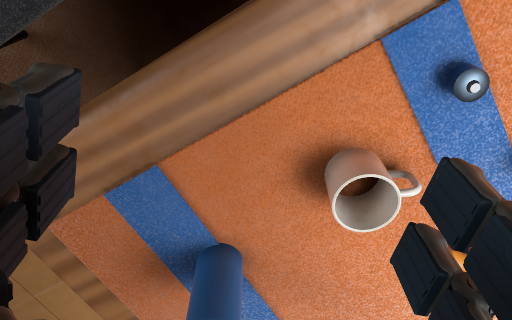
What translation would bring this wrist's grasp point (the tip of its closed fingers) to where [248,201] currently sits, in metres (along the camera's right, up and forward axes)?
(-0.011, -0.058, 0.501)

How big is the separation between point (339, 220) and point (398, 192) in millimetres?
84

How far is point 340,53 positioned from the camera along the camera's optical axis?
0.556m

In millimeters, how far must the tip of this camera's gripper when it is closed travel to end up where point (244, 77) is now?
438

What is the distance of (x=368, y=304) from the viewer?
74.7 centimetres

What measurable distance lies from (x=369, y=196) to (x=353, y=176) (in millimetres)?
107

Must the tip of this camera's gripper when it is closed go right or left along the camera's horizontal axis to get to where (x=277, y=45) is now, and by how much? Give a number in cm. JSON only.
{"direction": "right", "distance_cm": 2.9}

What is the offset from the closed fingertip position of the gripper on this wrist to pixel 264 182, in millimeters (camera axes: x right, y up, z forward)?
(14, -28, 486)

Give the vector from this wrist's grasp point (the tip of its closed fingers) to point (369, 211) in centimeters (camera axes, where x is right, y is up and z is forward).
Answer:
(16.2, -6.8, 45.6)

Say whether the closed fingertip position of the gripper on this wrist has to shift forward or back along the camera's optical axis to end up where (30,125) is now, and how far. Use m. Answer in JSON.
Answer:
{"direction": "back", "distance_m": 0.039}

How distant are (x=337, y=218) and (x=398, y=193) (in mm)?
84

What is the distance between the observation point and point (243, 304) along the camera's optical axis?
2.429 ft

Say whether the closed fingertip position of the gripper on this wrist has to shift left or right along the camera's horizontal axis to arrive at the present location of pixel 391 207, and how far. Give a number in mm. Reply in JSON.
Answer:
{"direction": "right", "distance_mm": 183}

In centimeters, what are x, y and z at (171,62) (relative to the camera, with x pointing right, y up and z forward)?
(-11.3, 13.0, 56.8)

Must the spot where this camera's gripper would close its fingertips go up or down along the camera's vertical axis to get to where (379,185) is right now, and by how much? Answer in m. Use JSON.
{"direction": "down", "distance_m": 0.032}

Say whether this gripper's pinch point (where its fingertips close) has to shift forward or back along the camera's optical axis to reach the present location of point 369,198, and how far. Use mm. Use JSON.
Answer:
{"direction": "forward", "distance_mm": 478}

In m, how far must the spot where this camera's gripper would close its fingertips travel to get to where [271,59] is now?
0.433

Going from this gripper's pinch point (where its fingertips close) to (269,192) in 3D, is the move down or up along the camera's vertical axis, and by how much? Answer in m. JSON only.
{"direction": "down", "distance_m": 0.044}

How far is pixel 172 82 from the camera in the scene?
22.59 inches

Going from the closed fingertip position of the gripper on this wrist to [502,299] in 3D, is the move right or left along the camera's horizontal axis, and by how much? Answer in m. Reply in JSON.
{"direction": "right", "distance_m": 0.062}
